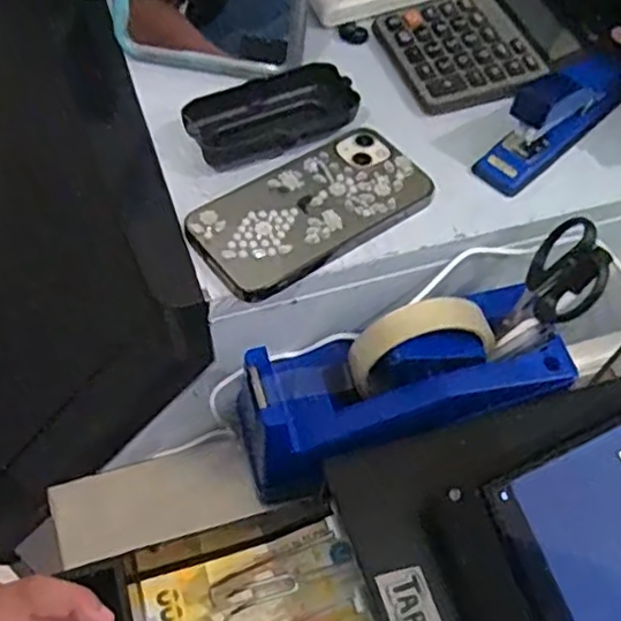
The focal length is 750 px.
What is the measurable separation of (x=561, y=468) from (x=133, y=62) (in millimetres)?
402

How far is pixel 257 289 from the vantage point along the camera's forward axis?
42.8 cm

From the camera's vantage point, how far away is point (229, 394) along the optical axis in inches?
20.79

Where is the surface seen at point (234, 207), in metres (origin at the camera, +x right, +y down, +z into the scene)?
(-0.047, -0.062, 0.458)

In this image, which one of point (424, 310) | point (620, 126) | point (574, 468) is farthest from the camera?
point (620, 126)

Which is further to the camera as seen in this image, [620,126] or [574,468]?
[620,126]

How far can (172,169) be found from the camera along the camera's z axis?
484 millimetres

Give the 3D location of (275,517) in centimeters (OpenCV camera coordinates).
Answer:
(-2.1, 12.8, 45.1)

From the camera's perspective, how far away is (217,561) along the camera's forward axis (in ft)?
1.455

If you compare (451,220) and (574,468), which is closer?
(574,468)

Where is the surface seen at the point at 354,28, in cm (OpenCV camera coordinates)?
(3.2, -21.0, 57.7)

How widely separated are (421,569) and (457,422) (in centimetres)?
9.7

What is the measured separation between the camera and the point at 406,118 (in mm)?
517

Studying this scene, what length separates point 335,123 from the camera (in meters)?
0.505

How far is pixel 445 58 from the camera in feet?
1.801

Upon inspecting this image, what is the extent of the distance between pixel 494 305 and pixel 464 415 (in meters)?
0.085

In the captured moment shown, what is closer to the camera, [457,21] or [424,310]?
[424,310]

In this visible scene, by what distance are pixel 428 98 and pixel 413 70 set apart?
25mm

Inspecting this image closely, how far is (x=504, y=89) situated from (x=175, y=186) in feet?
0.773

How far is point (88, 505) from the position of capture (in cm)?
51.7

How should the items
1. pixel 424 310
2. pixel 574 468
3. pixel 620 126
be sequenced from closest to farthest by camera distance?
1. pixel 574 468
2. pixel 424 310
3. pixel 620 126

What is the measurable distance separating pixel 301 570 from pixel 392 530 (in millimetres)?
64

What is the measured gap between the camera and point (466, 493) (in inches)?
15.05
